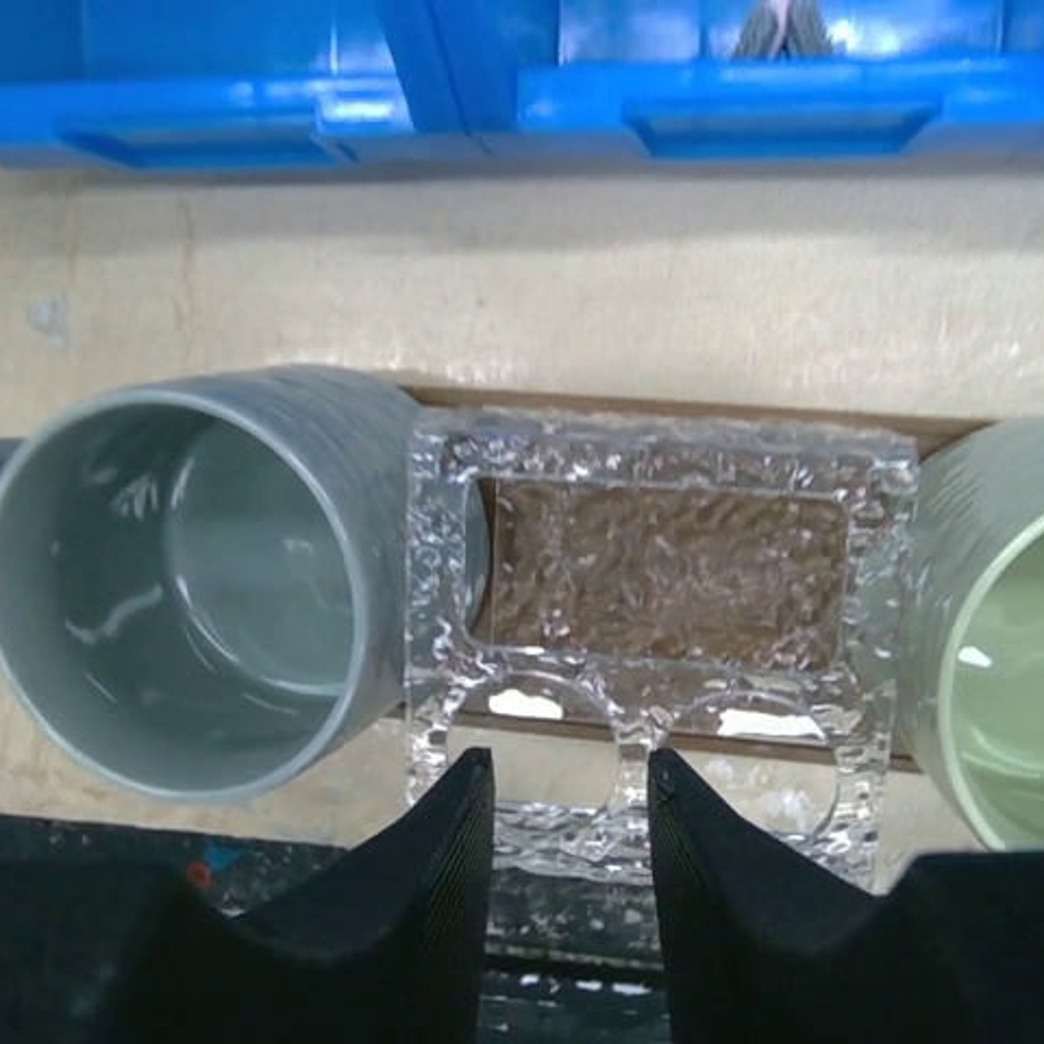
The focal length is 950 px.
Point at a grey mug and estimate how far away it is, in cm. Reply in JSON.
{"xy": [181, 527], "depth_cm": 27.7}
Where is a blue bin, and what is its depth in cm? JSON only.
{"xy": [181, 85], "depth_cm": 24.2}
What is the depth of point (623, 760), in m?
0.198
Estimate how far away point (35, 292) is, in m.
0.315
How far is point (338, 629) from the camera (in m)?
0.275
